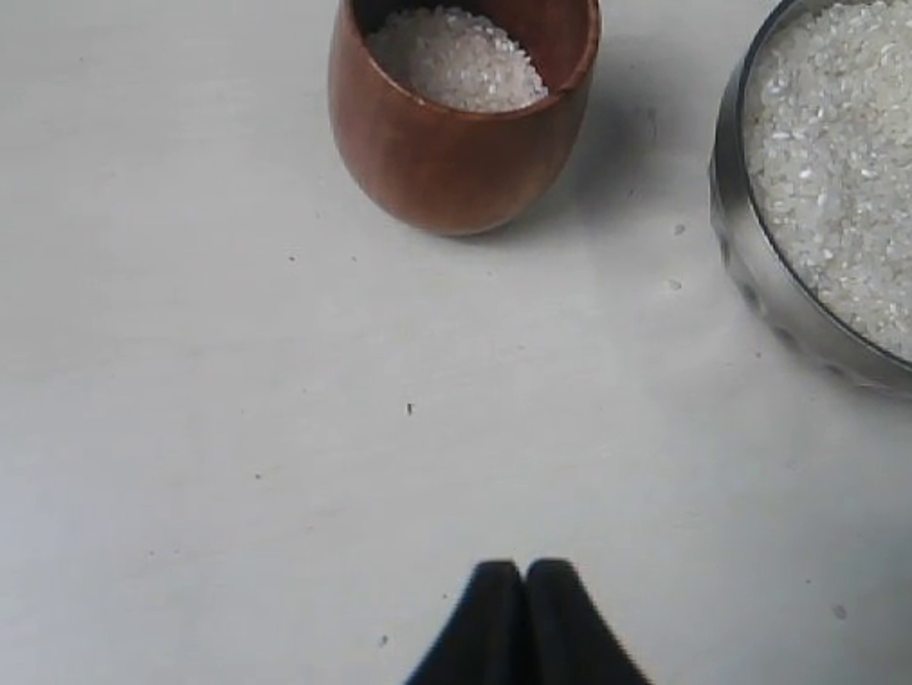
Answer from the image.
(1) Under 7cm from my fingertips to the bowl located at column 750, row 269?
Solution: no
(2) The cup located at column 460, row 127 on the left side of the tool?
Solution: yes
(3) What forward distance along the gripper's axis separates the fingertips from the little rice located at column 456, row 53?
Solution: 7.7in
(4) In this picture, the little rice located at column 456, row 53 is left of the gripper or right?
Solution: left
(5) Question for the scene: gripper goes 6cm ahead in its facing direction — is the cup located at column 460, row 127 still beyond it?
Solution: yes
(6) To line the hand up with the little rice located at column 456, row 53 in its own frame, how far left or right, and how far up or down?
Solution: 0.8in to the left, then 2.9in up
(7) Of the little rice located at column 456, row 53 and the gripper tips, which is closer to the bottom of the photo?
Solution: the gripper tips
